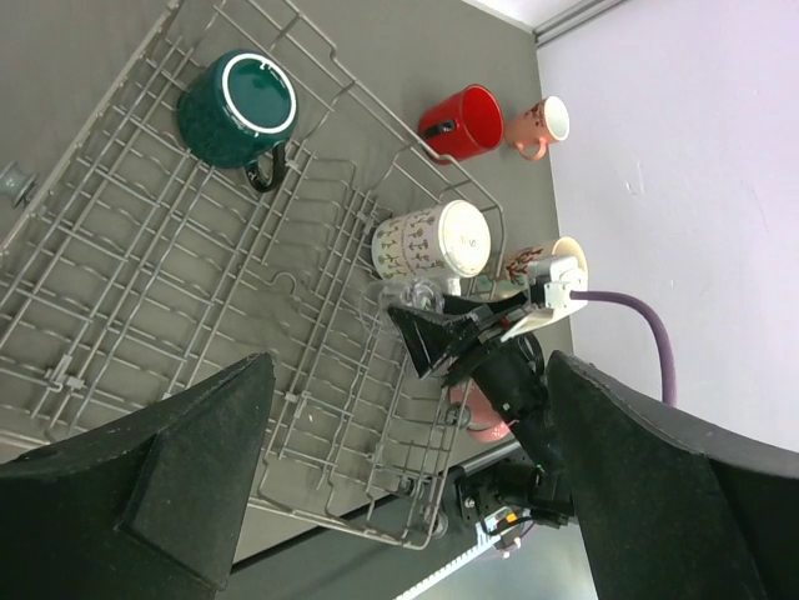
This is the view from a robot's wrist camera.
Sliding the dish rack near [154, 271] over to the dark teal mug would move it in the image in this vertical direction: up.
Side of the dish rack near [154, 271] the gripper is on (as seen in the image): right
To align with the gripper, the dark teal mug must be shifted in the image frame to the right.
